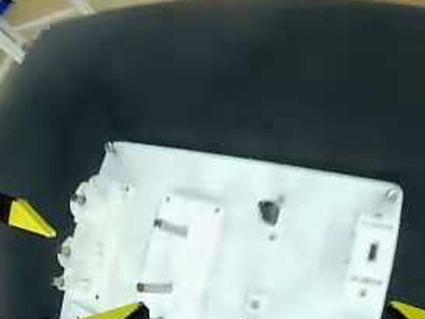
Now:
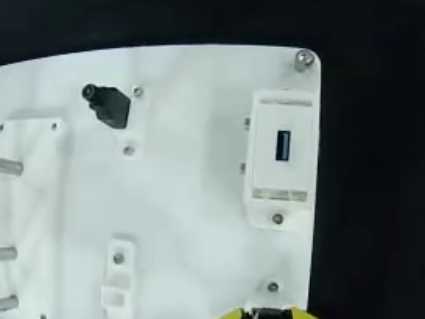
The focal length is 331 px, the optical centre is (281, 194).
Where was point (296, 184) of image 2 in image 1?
[377, 275]
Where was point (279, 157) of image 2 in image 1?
[369, 259]
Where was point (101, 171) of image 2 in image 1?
[250, 248]
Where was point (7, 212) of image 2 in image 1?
[166, 260]
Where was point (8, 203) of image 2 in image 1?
[169, 254]
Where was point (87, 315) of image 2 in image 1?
out of view
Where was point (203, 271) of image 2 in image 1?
out of view
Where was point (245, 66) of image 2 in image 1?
[353, 193]
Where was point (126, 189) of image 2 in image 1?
[267, 262]
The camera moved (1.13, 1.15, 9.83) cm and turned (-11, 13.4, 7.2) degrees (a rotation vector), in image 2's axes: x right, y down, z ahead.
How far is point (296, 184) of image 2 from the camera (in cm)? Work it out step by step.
In image 1: (377, 275)
Lens distortion: too large to triangulate
Estimated depth ≈ 13.4 cm
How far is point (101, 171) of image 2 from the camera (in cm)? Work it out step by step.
In image 1: (250, 248)
Lens distortion: too large to triangulate
Estimated depth ≈ 15.5 cm
